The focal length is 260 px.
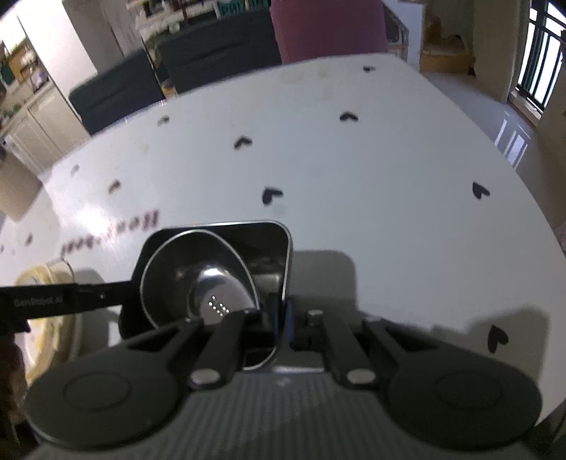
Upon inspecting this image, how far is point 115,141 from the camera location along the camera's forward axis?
0.46 metres

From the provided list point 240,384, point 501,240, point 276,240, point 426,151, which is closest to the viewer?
point 240,384

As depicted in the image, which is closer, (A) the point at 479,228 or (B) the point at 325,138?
(A) the point at 479,228

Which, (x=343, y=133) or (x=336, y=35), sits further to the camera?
(x=336, y=35)

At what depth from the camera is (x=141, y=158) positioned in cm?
39.5

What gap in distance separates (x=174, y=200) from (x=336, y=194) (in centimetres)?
20.7

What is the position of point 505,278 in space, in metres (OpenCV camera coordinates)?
(0.224, 0.037, 0.197)

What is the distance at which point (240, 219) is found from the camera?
0.942 feet

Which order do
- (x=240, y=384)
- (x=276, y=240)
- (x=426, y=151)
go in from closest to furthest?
(x=240, y=384), (x=276, y=240), (x=426, y=151)

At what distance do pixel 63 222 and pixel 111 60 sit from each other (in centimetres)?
216.8

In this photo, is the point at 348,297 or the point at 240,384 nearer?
the point at 240,384

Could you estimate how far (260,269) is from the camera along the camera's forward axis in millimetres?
193

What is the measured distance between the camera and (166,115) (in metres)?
0.46

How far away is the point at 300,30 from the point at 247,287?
1.76m

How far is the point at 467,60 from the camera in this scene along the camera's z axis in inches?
63.34

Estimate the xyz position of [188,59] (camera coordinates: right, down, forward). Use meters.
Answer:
(-0.323, -0.608, 0.688)

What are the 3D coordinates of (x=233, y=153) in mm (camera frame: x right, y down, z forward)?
(-71, -123, 348)

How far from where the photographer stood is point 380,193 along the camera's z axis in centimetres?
27.3

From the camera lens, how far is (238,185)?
0.31m

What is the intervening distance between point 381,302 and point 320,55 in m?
1.79

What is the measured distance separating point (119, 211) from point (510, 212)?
533 mm

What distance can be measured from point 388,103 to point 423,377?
418 millimetres

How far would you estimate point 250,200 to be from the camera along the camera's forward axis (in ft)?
0.98
